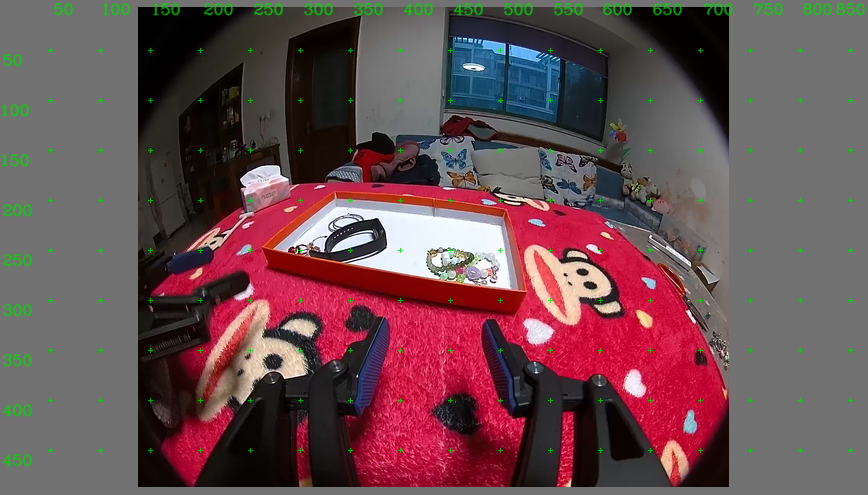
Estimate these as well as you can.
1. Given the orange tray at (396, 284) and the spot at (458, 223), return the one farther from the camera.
Farther: the spot at (458, 223)
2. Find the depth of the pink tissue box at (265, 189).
It's 392mm away.
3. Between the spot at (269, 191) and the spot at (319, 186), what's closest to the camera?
Looks like the spot at (269, 191).
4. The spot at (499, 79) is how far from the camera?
Approximately 1923mm.
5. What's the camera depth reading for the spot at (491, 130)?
The depth is 1745mm.
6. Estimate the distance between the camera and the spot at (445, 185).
Roughly 1561mm from the viewpoint.
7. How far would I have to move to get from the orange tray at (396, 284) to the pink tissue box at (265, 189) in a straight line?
I'd say 435mm.
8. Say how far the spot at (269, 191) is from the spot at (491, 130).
Close to 1904mm.
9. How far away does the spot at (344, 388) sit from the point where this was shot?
Maybe 67mm.
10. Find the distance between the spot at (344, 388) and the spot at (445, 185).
Somewhere around 1612mm.
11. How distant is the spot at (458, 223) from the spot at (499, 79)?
Roughly 2689mm in a straight line.
